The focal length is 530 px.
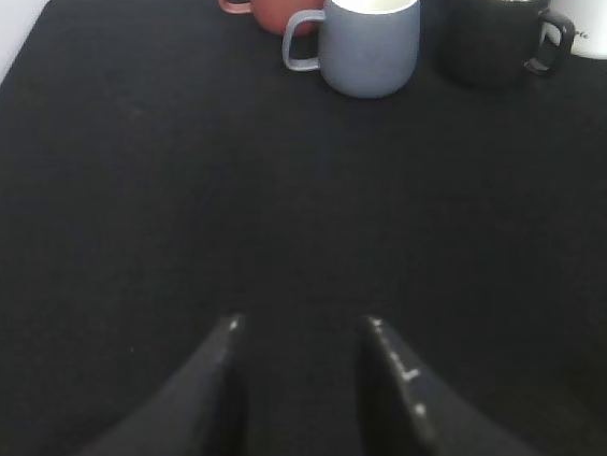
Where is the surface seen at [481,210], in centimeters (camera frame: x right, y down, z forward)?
(12.8, -1.3, 38.3)

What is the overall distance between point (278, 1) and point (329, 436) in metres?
0.40

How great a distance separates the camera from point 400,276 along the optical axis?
0.35 m

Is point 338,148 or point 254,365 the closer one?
point 254,365

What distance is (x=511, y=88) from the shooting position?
1.569ft

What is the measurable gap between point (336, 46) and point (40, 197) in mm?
265

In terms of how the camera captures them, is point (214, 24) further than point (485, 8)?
Yes

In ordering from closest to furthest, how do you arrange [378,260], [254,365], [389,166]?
[254,365] → [378,260] → [389,166]

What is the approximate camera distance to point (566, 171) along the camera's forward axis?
0.41m

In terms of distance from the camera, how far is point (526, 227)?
37.3 cm

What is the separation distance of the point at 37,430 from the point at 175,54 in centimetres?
36.3

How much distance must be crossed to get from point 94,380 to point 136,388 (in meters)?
0.03

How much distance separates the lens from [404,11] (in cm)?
42.1

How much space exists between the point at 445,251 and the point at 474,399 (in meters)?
0.10

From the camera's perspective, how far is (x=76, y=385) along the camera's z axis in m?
0.30

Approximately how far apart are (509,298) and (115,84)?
378 mm

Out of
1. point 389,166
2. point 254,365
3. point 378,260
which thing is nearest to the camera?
point 254,365

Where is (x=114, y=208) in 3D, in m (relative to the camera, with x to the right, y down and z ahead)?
(-0.138, -0.015, 0.383)

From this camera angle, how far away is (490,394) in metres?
0.30

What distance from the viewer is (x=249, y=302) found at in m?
0.33

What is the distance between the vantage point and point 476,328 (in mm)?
322

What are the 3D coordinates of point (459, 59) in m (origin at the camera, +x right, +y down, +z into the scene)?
(0.138, -0.149, 0.470)

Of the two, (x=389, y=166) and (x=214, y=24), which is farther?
(x=214, y=24)
